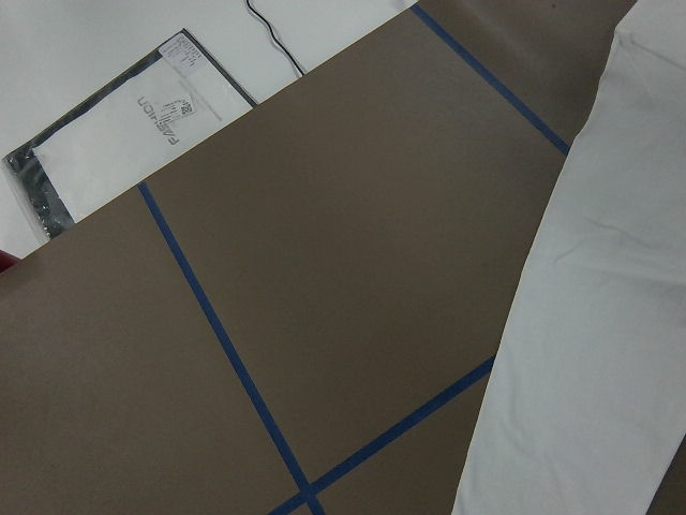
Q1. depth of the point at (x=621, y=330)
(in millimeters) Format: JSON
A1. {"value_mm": 444}

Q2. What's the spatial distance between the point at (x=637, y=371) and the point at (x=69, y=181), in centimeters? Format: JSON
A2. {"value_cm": 76.7}

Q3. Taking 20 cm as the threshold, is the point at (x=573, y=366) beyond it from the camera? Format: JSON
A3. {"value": true}

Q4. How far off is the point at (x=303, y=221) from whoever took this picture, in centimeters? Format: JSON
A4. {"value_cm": 54.0}

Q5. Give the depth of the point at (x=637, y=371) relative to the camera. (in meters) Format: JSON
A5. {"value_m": 0.430}

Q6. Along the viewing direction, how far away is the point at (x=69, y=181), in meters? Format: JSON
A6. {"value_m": 0.746}

